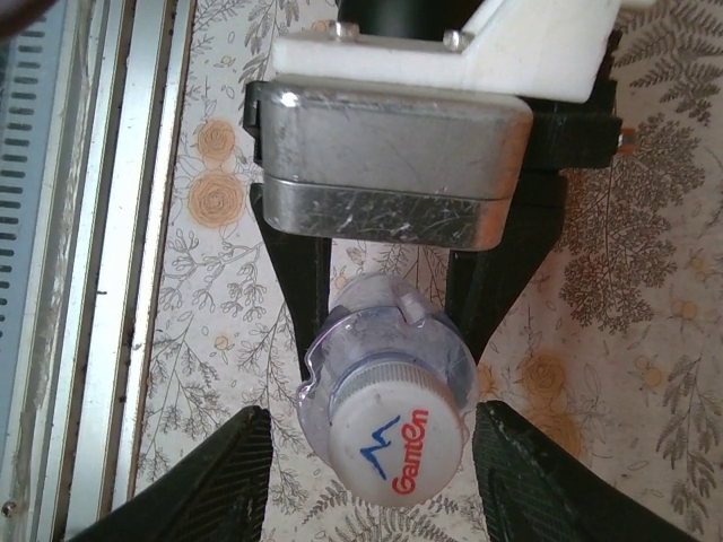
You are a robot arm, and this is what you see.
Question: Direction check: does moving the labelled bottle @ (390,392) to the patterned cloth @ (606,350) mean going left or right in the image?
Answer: right

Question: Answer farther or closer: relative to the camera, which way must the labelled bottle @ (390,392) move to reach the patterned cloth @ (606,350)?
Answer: farther

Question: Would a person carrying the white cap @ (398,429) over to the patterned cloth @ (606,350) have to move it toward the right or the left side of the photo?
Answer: right

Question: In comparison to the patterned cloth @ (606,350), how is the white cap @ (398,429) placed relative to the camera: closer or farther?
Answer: closer

